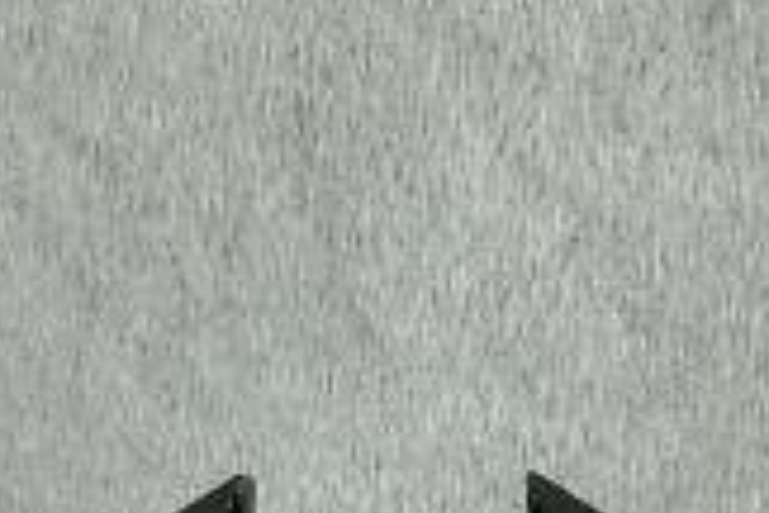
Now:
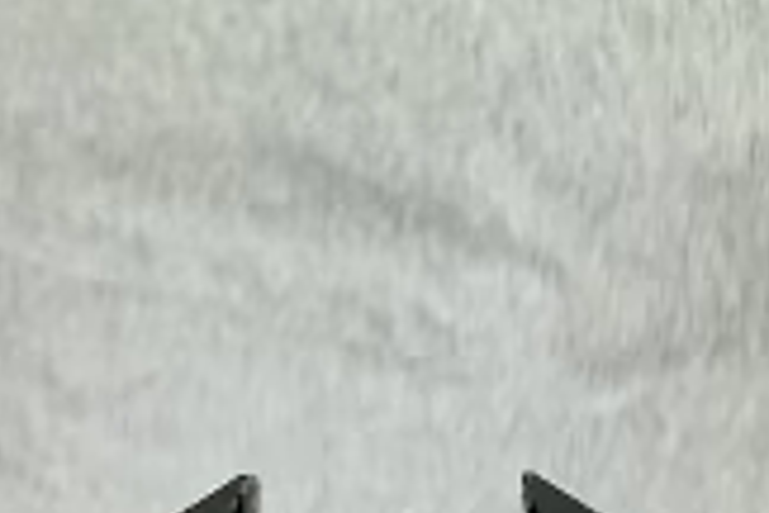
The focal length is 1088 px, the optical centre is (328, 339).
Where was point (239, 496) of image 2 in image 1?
on the gripper
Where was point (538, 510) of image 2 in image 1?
on the gripper
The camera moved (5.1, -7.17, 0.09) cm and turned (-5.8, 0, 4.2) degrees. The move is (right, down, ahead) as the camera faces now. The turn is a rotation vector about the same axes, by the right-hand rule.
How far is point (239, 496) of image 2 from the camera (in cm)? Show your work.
Match in image 1: it moves with the camera, so can't triangulate
Depth ≈ 15.8 cm
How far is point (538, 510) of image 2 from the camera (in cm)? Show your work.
Match in image 1: it moves with the camera, so can't triangulate
Depth ≈ 15.0 cm
